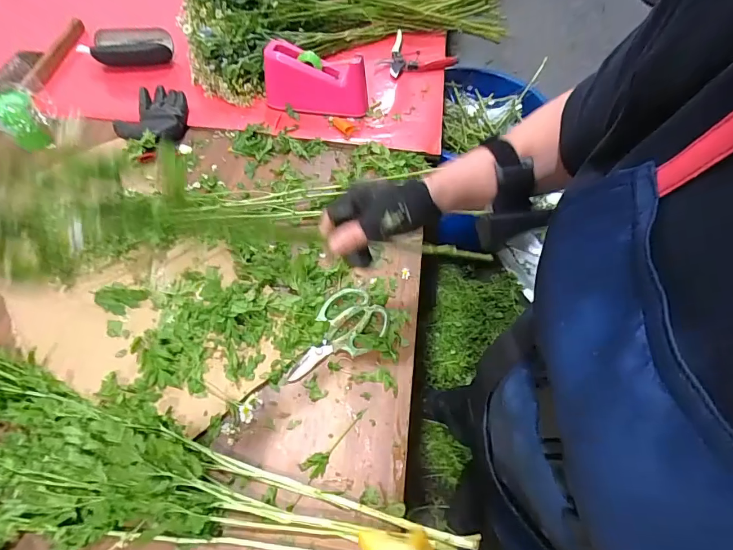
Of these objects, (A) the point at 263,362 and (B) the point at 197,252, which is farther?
(B) the point at 197,252

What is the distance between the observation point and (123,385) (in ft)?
1.66

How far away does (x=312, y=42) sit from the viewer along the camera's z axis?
94.3 centimetres

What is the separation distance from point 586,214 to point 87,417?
0.54 meters

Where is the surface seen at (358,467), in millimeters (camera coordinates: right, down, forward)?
(-10, 228, 480)

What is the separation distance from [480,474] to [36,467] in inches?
41.20

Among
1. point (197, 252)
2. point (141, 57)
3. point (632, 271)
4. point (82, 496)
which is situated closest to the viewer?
point (632, 271)

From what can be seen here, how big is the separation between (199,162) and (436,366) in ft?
3.09

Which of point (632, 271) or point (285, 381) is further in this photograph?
point (285, 381)

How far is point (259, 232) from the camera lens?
2.167 feet

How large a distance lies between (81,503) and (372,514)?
307mm

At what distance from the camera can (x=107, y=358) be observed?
1.739ft

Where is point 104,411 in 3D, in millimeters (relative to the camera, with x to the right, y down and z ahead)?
(-313, 162, 483)

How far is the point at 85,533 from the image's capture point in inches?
16.56

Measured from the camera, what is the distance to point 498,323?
4.746ft

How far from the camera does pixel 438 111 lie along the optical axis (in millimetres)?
875

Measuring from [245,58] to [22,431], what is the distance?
0.74m

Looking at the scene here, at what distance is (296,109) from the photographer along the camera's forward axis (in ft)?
2.78

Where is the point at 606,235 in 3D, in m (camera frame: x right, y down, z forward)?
(0.126, -0.021, 0.212)

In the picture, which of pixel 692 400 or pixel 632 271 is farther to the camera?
pixel 632 271

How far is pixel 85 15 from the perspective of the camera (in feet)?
6.72

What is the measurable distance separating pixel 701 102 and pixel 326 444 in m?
0.46

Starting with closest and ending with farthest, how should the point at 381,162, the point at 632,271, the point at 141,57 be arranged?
1. the point at 632,271
2. the point at 381,162
3. the point at 141,57
